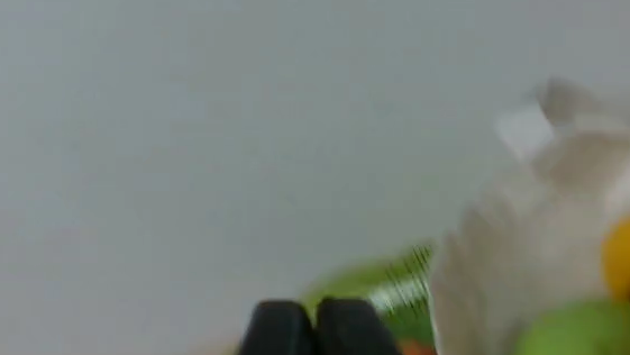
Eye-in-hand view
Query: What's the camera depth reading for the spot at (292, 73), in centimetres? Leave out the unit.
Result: 61.7
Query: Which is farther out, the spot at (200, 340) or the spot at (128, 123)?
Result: spot at (200, 340)
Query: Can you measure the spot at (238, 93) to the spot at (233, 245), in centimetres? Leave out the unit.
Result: 13.4
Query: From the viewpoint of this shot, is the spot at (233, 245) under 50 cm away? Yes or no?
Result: no
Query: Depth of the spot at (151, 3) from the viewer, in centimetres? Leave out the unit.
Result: 59.3
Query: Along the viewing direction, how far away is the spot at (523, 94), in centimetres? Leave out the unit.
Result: 60.9
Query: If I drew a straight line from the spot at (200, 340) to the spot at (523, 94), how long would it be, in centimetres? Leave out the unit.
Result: 32.8
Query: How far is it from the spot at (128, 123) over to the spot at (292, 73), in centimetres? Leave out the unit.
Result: 11.7
